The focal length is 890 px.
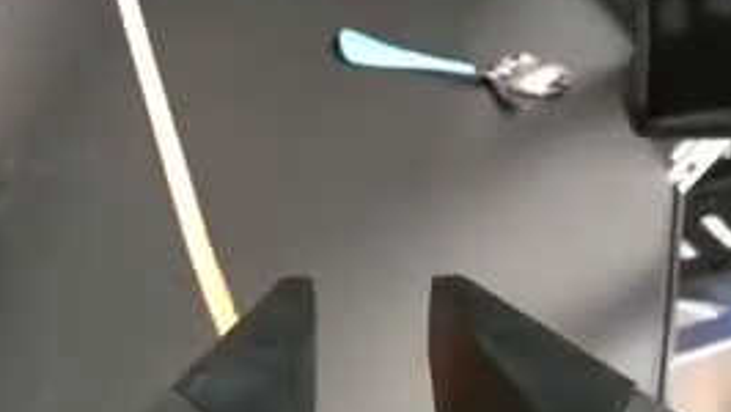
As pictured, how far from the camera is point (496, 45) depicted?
21.14 inches

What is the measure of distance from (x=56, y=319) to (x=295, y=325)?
241 mm

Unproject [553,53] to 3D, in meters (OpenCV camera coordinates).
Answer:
(0.119, -0.099, 0.580)

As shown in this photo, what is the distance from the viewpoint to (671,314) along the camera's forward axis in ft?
1.904

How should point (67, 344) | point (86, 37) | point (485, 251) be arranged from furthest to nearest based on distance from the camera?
point (485, 251) > point (86, 37) > point (67, 344)

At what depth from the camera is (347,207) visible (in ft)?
1.367

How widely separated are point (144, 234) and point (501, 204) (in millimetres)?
224

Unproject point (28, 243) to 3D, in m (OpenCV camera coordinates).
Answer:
(-0.119, 0.013, 0.306)

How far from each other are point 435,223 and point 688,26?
0.292m

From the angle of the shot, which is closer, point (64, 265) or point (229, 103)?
point (64, 265)

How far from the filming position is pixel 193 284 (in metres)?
0.348

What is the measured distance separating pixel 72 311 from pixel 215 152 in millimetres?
96

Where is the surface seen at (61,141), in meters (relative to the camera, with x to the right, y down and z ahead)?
(-0.115, -0.024, 0.326)

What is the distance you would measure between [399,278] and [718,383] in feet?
5.816

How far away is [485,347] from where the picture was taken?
8.5cm

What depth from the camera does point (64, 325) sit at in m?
0.306

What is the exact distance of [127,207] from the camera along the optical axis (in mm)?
337

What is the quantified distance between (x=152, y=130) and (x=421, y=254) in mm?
152

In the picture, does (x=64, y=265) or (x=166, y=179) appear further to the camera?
(x=166, y=179)

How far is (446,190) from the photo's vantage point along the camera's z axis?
1.536 feet

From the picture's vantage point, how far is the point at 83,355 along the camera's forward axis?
30.8 centimetres

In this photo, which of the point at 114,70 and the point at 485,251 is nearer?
the point at 114,70

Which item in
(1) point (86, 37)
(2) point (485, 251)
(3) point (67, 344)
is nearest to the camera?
(3) point (67, 344)
